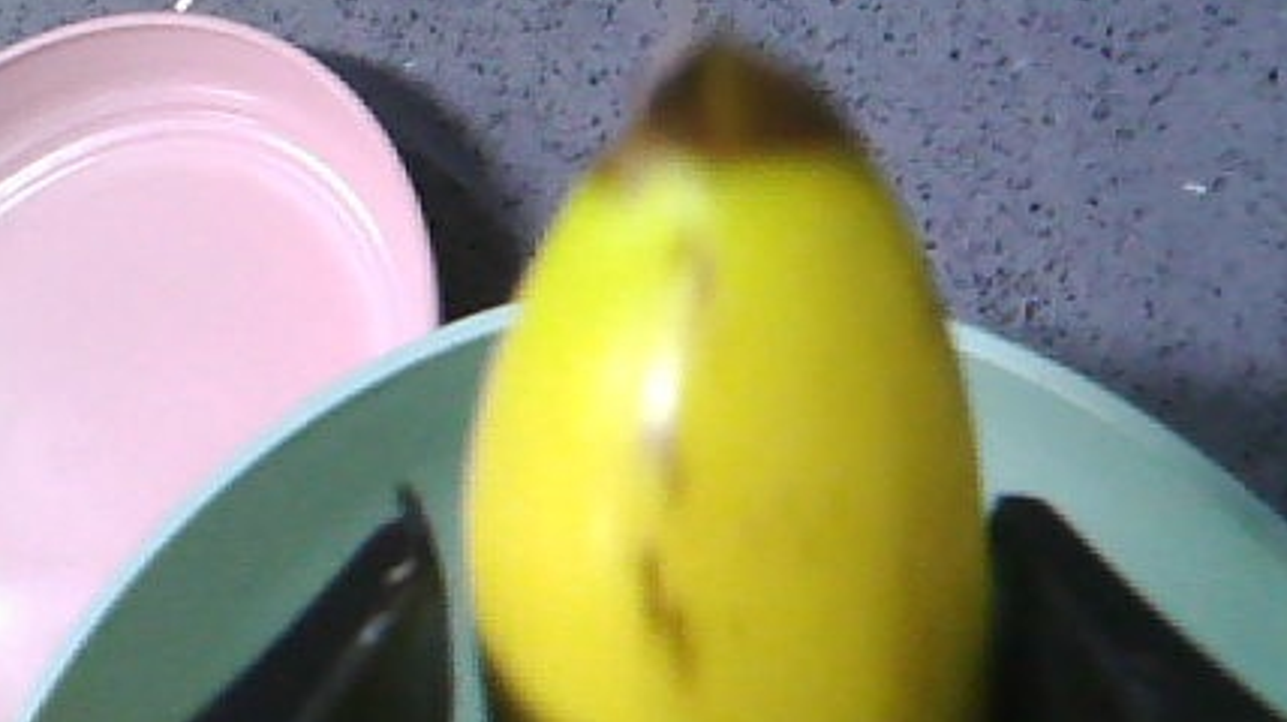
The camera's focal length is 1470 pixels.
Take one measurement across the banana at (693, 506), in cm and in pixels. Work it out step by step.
Real span ≈ 3.5 cm
Endpoints: (467, 506), (978, 506)
Span in the image = 978 - 467 = 511 px
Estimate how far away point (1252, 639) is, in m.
0.166
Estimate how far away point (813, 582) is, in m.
0.091
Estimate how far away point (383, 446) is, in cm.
21.5
